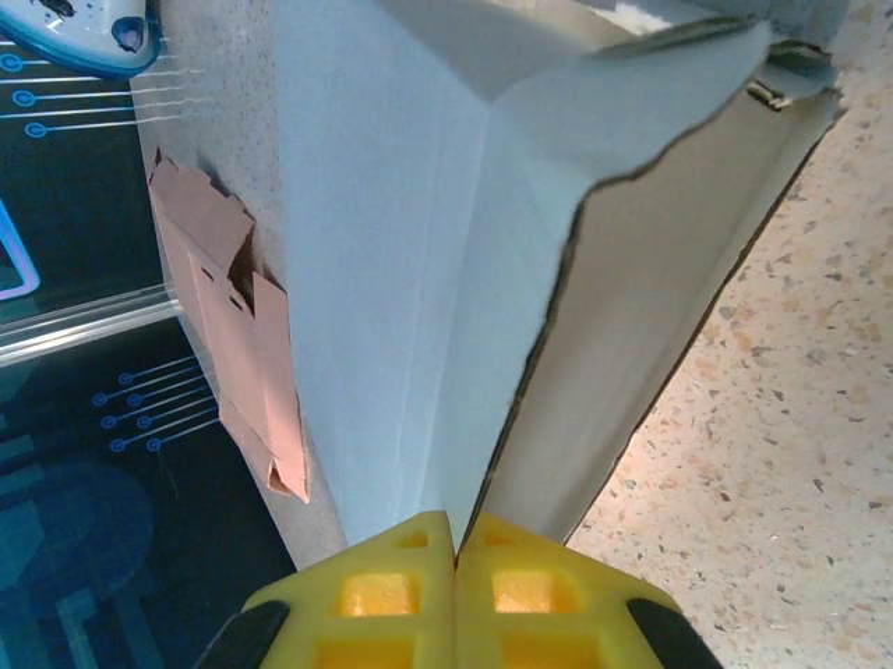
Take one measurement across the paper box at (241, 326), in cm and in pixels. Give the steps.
Real span ≈ 28.4 cm
Edge pixels: (186, 168), (302, 498)
Apparent span = √((302 − 186)² + (498 − 168)²) = 350 px
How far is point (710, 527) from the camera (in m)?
0.13
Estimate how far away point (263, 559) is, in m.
0.71
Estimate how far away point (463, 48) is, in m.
0.07
